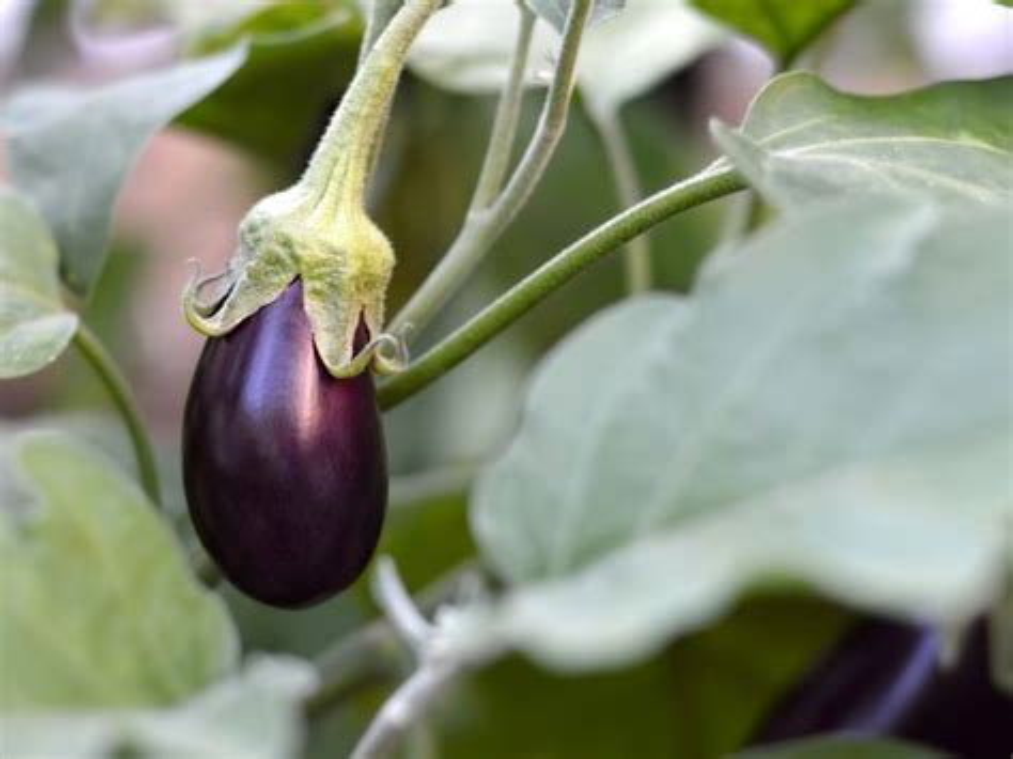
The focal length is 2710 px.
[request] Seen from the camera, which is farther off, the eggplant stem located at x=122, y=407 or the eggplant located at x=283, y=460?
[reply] The eggplant stem.
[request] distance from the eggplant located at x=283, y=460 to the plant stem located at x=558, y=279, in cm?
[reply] 8.4 cm.
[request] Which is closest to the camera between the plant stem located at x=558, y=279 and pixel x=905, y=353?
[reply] Pixel x=905, y=353.
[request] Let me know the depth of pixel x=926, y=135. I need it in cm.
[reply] 71.2 cm.
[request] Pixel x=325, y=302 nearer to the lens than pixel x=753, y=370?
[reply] No.
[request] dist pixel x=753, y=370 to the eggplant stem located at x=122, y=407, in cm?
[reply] 30.1 cm.
